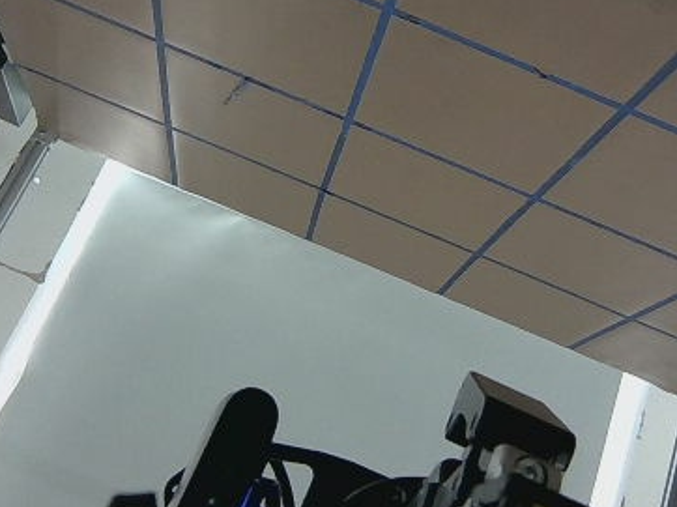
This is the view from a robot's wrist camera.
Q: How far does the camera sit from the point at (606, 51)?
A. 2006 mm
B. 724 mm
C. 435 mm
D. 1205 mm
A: B
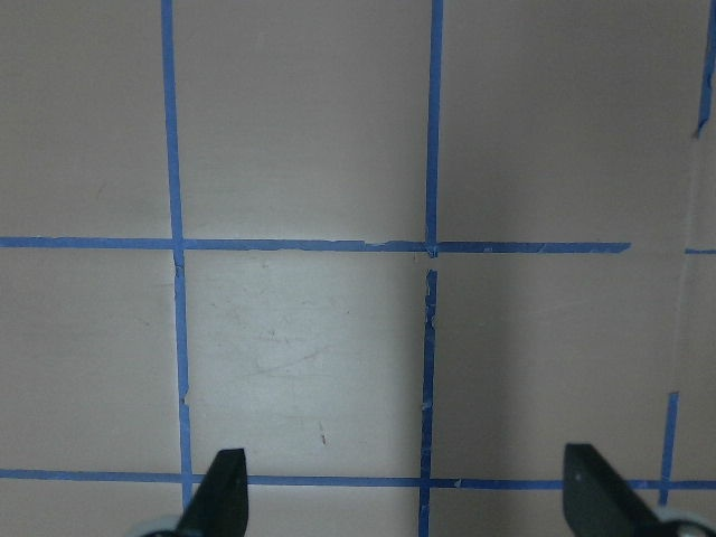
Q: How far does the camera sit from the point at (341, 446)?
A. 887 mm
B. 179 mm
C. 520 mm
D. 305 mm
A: C
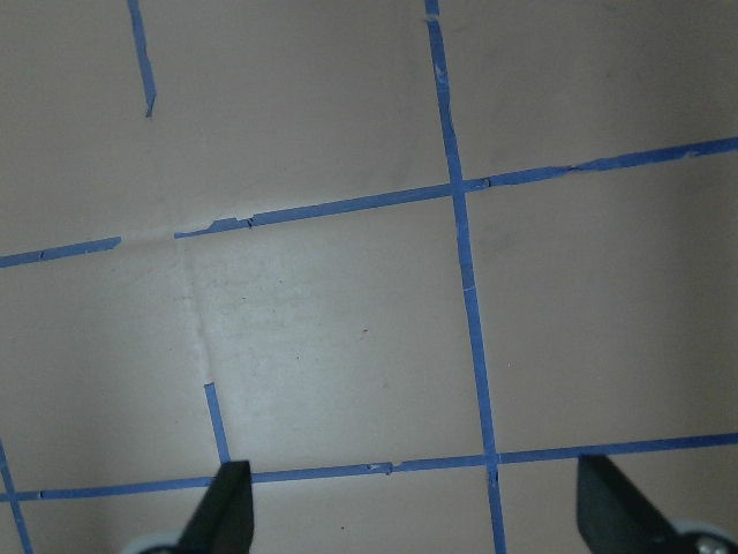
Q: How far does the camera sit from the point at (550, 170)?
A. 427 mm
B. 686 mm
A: A
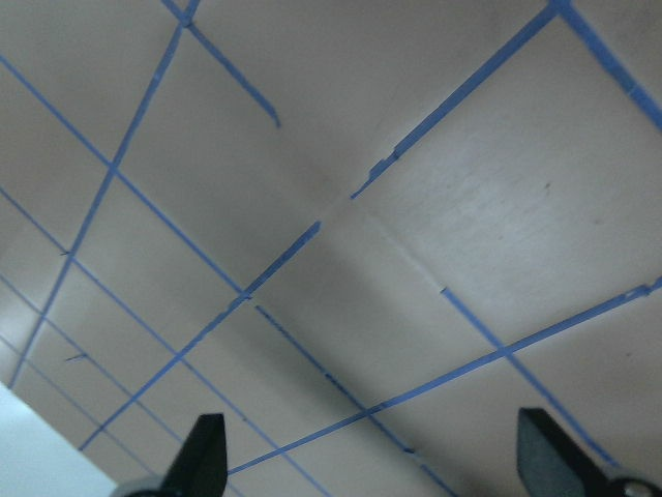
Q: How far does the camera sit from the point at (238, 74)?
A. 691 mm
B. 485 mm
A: B
